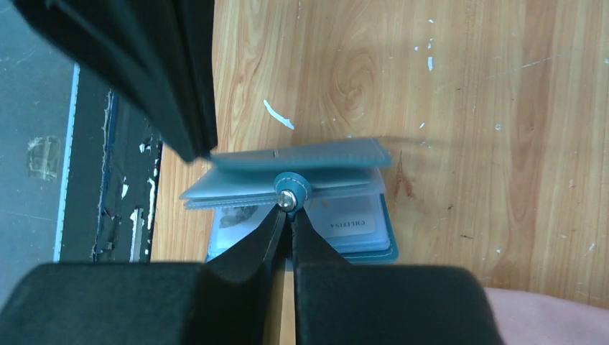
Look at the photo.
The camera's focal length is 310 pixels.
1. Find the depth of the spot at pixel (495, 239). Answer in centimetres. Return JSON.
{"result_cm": 17.1}
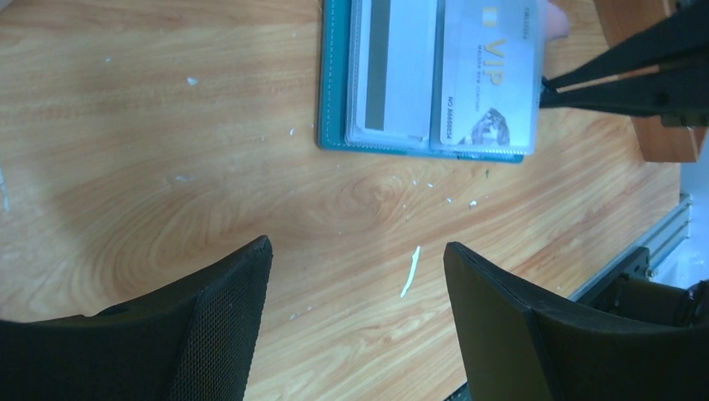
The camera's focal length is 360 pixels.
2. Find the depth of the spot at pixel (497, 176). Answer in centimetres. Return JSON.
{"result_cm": 27.4}
